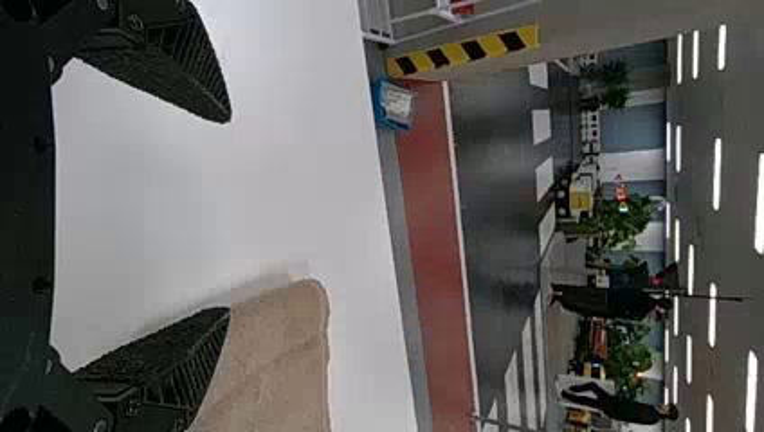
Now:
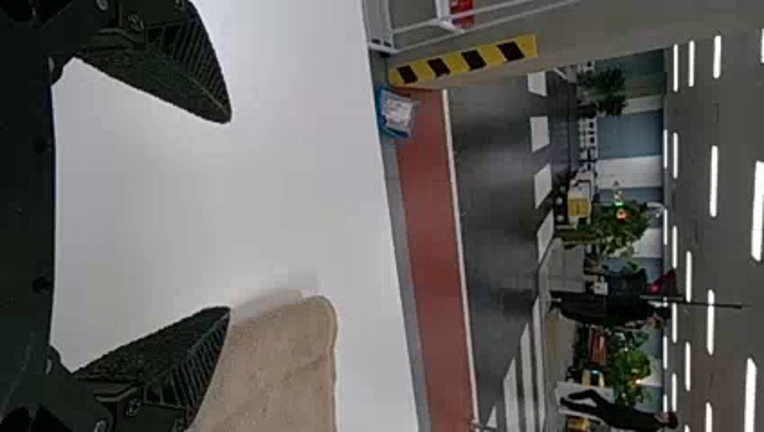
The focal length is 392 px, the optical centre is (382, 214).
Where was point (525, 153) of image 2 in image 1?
[526, 146]
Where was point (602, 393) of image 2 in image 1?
[603, 385]
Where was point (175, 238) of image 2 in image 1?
[161, 217]
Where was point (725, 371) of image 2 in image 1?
[726, 364]
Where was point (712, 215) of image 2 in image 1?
[715, 208]
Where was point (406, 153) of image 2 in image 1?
[406, 146]
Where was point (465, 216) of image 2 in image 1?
[466, 209]
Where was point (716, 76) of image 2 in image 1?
[720, 68]
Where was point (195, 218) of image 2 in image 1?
[181, 198]
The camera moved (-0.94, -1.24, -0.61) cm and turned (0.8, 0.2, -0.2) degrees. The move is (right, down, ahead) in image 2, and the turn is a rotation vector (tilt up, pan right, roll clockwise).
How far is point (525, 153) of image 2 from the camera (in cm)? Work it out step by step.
Match in image 1: (526, 146)
Lens distortion: small
Without the rotation = (526, 146) rotated by (-0.8, -0.2, 0.2) degrees = (524, 152)
Parallax in x = 524 - 525 = -1 px, too small to triangulate
Depth ~ 563.0 cm
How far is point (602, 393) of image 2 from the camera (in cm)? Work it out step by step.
Match in image 1: (603, 385)
Lens distortion: small
Without the rotation = (603, 385) rotated by (-0.8, -0.2, 0.2) degrees = (602, 392)
Parallax in y = 392 - 393 = -1 px, too small to triangulate
Depth ~ 680.1 cm
